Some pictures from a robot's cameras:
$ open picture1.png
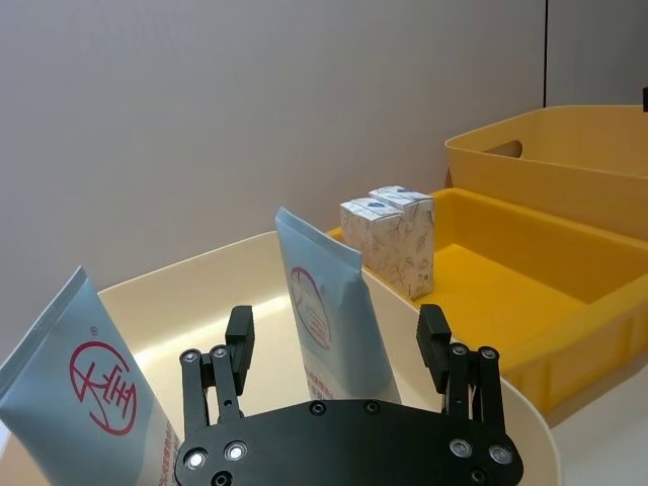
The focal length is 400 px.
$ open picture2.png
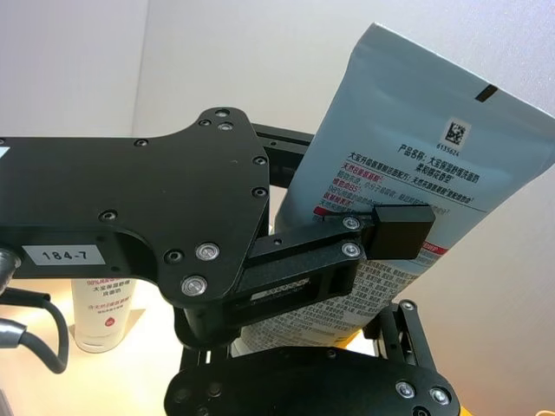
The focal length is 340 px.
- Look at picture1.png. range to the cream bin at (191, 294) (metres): 0.405
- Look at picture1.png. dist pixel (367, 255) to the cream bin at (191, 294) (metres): 0.184
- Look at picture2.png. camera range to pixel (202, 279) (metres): 0.089
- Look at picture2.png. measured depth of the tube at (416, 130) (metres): 0.093
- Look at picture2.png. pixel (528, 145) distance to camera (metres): 0.093
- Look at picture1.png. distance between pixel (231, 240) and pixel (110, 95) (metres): 0.169
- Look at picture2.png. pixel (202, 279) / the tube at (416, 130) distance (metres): 0.070
